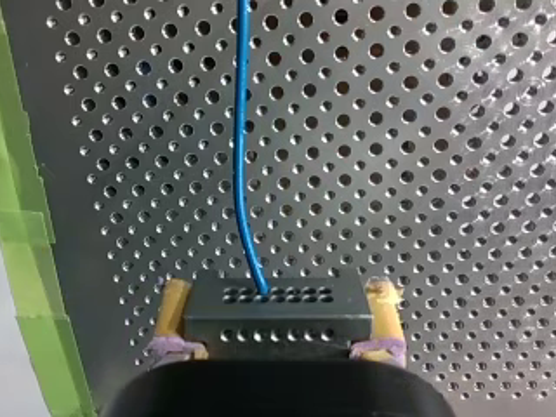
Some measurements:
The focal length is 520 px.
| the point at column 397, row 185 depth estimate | 331 millimeters |
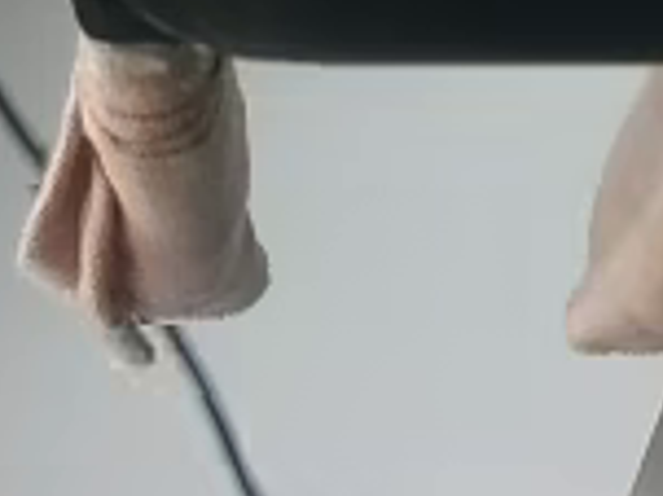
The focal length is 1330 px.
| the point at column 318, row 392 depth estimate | 1230 millimeters |
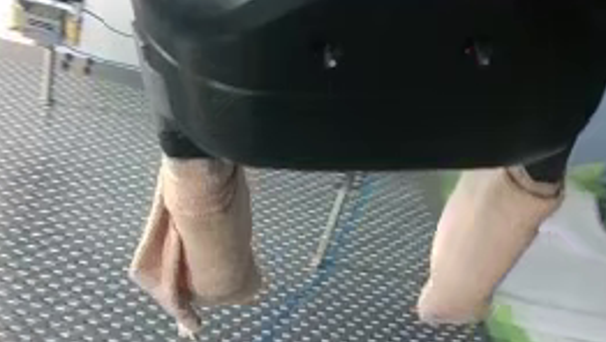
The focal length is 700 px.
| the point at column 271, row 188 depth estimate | 903 millimeters |
